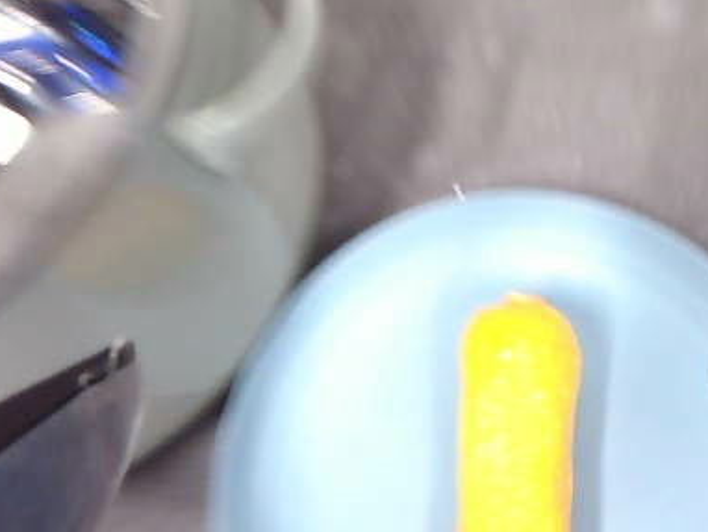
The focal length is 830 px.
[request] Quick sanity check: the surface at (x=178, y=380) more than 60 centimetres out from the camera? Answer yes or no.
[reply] No
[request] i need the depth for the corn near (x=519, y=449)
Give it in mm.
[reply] About 261 millimetres from the camera.
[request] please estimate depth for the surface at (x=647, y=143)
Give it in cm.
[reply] Close to 32.5 centimetres.
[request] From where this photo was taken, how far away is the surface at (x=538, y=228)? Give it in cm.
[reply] Estimated at 31.0 centimetres.
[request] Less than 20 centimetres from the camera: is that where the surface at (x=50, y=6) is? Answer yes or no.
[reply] No
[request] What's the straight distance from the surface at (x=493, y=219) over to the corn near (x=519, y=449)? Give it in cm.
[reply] Estimated: 9.1 centimetres.
